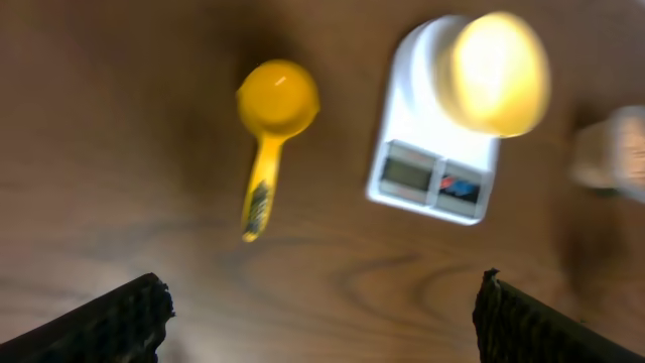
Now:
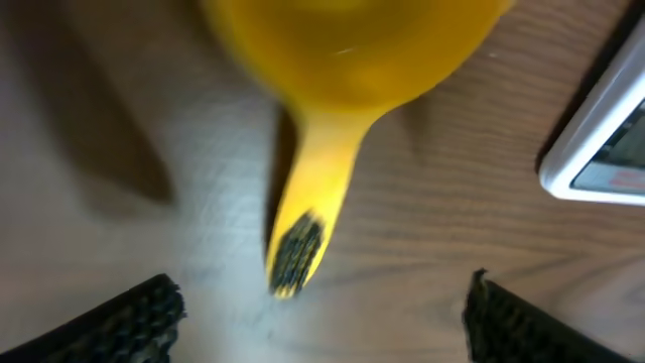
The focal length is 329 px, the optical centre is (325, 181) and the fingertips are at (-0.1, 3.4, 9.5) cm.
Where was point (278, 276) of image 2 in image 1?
[249, 222]
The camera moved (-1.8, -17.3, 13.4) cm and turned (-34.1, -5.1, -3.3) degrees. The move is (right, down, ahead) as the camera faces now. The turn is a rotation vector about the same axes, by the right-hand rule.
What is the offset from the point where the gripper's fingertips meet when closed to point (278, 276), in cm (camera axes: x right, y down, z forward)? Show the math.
In image 1: (249, 222)
Lens distortion: small
With the camera's turn undone = (249, 222) rotated by (34.1, 5.1, 3.3) degrees = (277, 10)
Shift in y = 10 - 276 = -266 px
Pixels from centre = 10 - 181 = -171 px
Depth = (focal length * move down - pixels from centre * move ahead) / shift = (329 * (-17.3) - (-171) * 13.4) / (-266) = (-5691.7 - (-2291.4)) / (-266) = -3400.3 / (-266) = 12.8 cm
Right of the camera = (x - centre x) * depth / focal length = (278 - 325) * 12.8 / 329 = -1.8 cm
Down from the camera = (y - centre y) * depth / focal length = (276 - 181) * 12.8 / 329 = 3.7 cm
Offset = (right, down, depth) - fingertips = (-1.8, 3.7, 12.8) - (-0.1, 3.4, 9.5) = (-1.7, 0.3, 3.3) cm
Would the fingertips close on that exact spot? no
